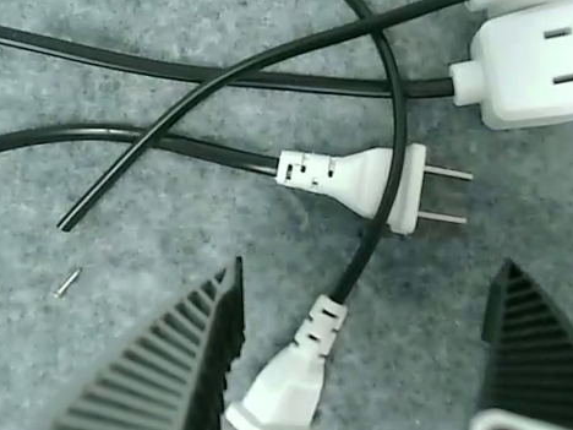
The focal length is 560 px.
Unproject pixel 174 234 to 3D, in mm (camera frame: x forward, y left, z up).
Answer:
(135, 27, -5)

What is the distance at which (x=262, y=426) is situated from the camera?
0.130 metres

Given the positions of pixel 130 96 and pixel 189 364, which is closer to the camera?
pixel 189 364

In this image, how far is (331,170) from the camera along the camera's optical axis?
127mm

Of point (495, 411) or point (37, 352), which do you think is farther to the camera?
point (37, 352)

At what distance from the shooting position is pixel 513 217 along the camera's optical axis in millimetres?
134

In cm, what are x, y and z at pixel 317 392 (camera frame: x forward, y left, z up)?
(13.2, -0.7, -4.1)

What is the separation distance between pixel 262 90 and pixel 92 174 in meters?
0.046

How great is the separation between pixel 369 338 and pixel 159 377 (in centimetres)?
6.3

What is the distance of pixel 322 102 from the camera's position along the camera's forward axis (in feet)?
0.438

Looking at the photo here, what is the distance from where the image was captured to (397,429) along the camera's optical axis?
0.139 m

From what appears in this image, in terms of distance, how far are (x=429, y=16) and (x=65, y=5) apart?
3.50 inches

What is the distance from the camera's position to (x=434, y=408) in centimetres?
13.8

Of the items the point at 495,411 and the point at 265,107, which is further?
the point at 265,107

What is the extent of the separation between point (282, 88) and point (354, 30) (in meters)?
0.022

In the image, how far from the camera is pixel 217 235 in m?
0.135

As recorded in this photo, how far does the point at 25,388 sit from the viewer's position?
14.0 cm

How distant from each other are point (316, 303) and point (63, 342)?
0.062 m

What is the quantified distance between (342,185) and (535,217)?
0.049 meters

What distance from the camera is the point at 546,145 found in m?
0.132

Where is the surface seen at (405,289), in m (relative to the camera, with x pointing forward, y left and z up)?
(0.135, -0.029, -0.018)
